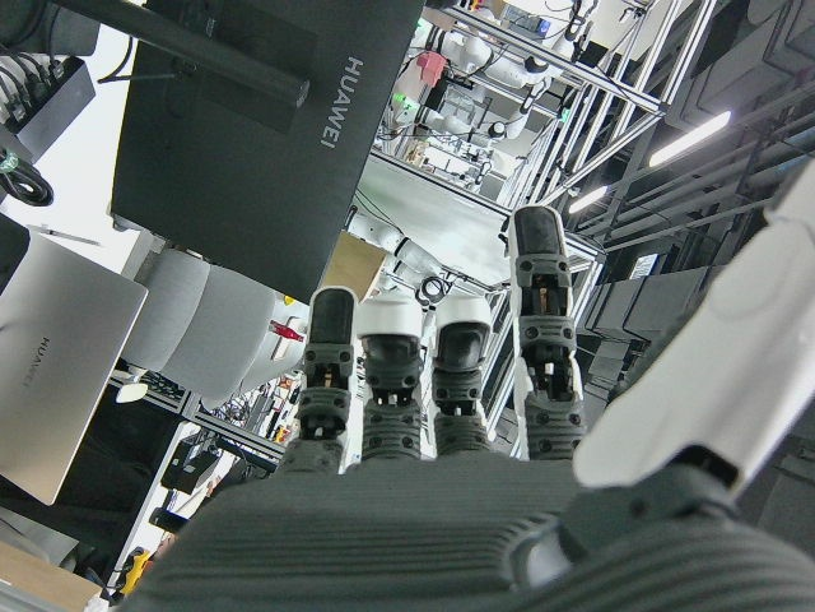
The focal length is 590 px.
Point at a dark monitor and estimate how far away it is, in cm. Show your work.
Location: (245, 177)
Edges: (135, 67), (367, 152)
Size in pixels = √((367 - 135)² + (152 - 67)²) = 247 px
Physical size ≈ 30.6 cm
Distance = focal length · physical size / size in pixels = 590 · 30.6 / 247 = 73.1 cm
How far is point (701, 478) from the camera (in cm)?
7.6
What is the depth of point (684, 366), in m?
0.085
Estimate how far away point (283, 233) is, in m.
0.784
